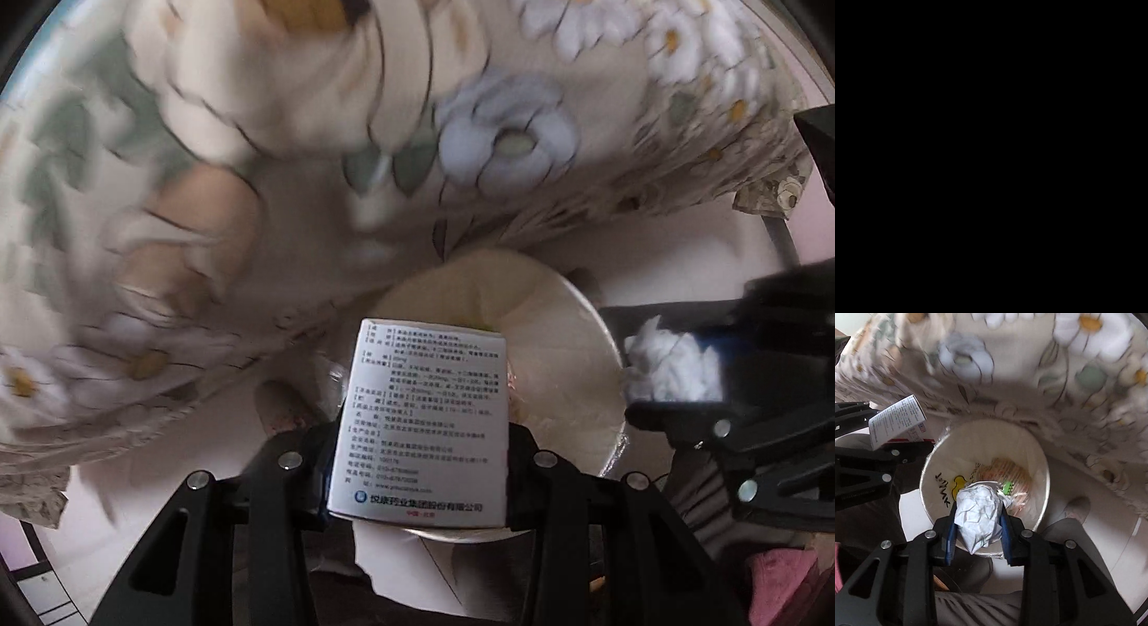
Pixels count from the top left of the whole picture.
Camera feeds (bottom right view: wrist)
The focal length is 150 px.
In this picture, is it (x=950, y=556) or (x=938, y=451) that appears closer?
(x=950, y=556)

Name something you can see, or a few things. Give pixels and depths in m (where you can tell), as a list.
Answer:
- crumpled white paper ball [978,515]: 0.086 m
- pale floor [1112,542]
- box [895,424]: 0.104 m

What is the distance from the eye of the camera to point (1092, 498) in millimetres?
422

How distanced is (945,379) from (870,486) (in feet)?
0.37

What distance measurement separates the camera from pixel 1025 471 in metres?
0.48

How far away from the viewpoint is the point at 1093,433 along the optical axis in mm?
91

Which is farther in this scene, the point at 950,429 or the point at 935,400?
the point at 950,429

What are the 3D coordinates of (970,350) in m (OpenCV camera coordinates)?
(-0.012, -0.081, 0.076)

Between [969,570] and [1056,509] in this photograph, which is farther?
[1056,509]

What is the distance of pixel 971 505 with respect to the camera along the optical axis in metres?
0.09

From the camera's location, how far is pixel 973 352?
7.7cm

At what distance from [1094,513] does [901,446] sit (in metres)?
0.56

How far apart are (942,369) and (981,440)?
0.765 ft

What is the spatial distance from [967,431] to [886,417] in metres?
0.19

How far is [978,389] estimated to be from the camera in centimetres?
11.5

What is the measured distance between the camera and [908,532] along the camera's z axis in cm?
63.3

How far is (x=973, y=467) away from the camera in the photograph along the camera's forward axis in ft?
1.41

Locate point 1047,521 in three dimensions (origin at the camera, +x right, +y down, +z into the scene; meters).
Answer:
(0.197, 0.177, 0.461)
